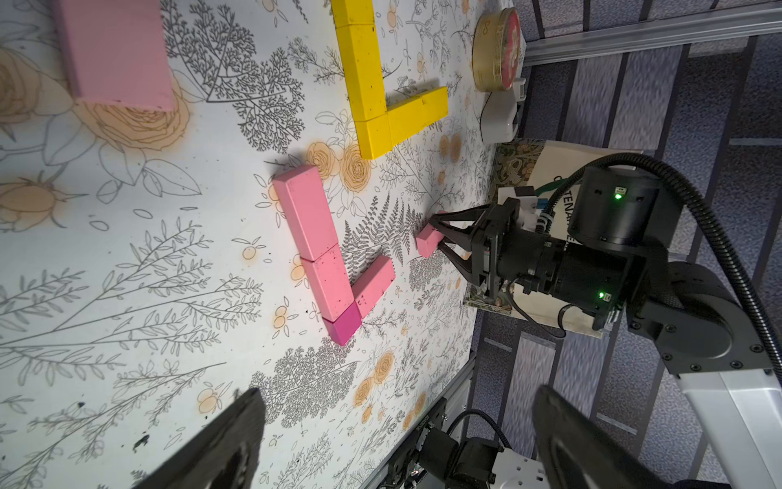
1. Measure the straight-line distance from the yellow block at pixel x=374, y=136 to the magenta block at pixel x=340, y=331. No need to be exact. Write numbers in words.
Sixteen centimetres
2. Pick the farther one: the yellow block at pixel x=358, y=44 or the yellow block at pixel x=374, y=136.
The yellow block at pixel x=374, y=136
